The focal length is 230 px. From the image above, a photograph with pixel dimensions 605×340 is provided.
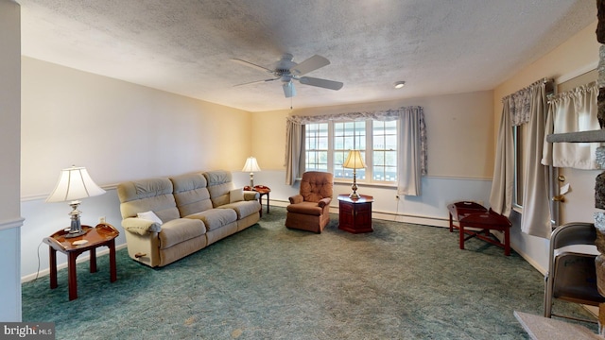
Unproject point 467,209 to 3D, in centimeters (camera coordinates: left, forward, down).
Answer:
(-263, 365, 63)

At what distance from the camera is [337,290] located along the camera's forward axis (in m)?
2.32

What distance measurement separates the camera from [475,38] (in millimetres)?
2154

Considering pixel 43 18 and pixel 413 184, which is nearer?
pixel 43 18

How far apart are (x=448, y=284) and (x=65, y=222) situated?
453cm

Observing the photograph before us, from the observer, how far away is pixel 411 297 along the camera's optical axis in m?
2.19

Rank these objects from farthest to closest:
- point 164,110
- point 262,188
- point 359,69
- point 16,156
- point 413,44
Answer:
point 262,188, point 164,110, point 359,69, point 413,44, point 16,156

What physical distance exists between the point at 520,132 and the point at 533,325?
298 centimetres

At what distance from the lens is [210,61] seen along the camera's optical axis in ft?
8.82

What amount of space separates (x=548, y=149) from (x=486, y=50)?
1220mm

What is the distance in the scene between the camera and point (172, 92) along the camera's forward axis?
4.03 m

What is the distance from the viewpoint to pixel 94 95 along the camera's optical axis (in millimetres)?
3105

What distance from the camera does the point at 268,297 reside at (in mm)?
2207

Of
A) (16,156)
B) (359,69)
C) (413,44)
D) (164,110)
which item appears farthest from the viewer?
(164,110)

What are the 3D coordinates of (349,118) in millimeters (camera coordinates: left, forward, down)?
(-1023, 5012, -1127)

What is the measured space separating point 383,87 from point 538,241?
9.34ft

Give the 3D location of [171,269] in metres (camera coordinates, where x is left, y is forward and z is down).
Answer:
(1.57, 2.74, 1.19)

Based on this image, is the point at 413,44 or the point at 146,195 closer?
the point at 413,44

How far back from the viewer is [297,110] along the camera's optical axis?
5.59 m

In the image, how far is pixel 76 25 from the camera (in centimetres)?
195

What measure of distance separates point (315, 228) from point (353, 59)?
2.66 m

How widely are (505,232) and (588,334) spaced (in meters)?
2.31

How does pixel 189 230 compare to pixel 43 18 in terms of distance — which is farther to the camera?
pixel 189 230
